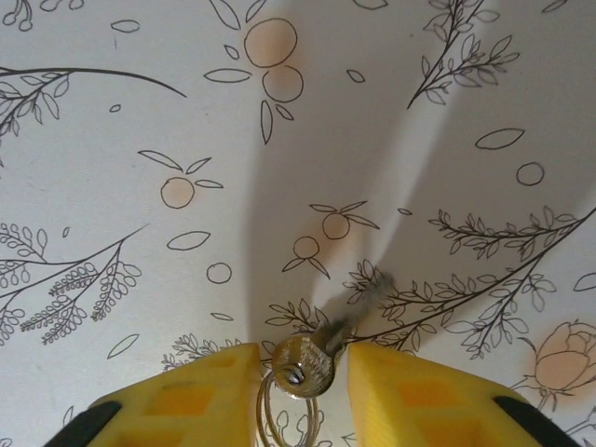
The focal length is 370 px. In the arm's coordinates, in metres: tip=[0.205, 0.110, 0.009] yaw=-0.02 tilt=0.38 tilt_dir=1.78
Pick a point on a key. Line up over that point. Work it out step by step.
Key: pixel (304, 367)
Going straight down, the gripper lands at: (305, 361)
Error right in the picture: about 0.000 m
Error up in the picture: about 0.003 m
Picture right, in the arm's axes = (cos(yaw), sin(yaw)) = (cos(-0.02), sin(-0.02)) = (1.000, -0.020)
Picture up, in the arm's axes = (-sin(yaw), cos(yaw)) = (0.020, 1.000)
Move = error right * picture right + error up * picture up = 0.000 * (1.000, -0.020) + 0.003 * (0.020, 1.000) = (0.000, 0.003) m
New position = tip + move = (0.205, 0.110) + (0.000, 0.003) = (0.205, 0.113) m
Distance to move = sqrt(0.000^2 + 0.003^2) = 0.003 m
Lined up before moving (within 0.02 m)? 0.003 < 0.02, so yes
